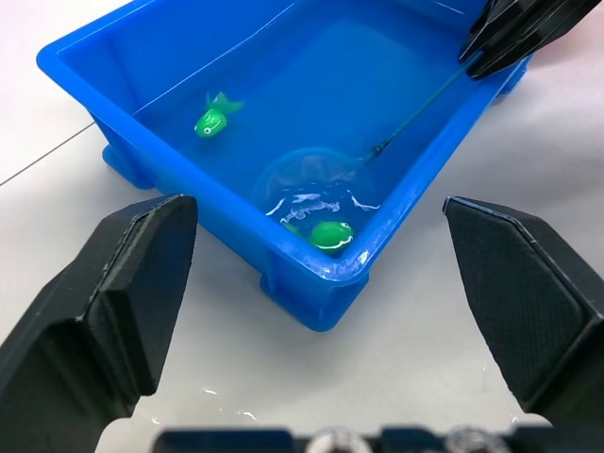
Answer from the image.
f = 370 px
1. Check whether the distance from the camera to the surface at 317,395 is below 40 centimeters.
yes
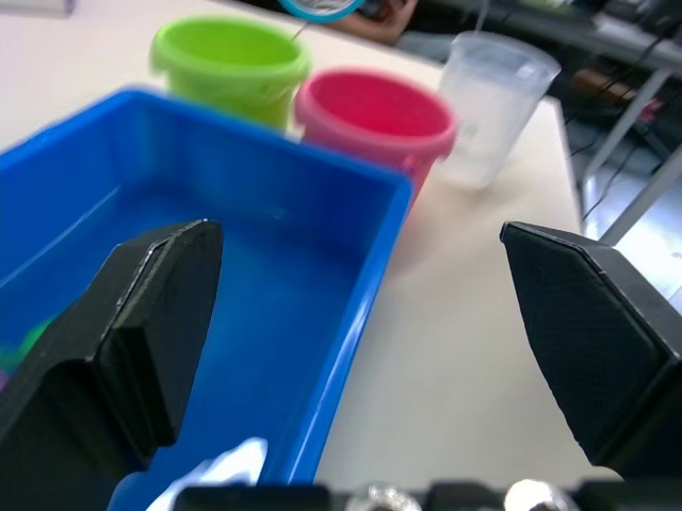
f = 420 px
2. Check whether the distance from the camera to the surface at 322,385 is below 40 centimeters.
yes
